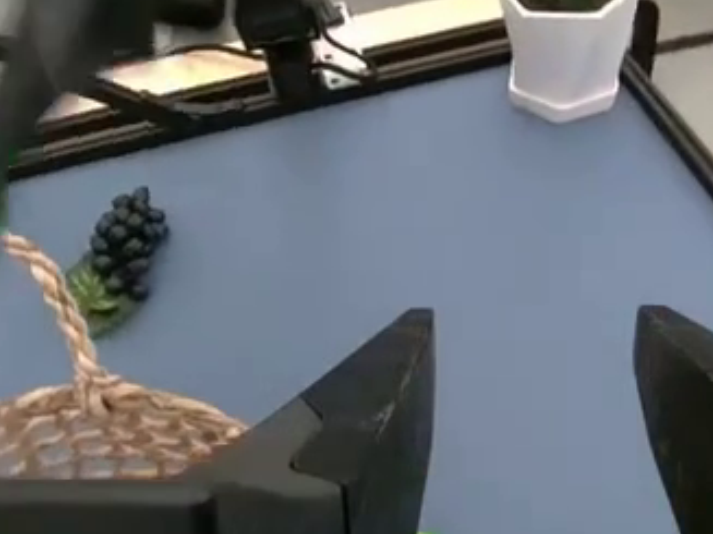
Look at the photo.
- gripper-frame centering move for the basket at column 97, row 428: 21.5 cm left, 19.2 cm down
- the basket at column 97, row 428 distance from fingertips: 36.5 cm
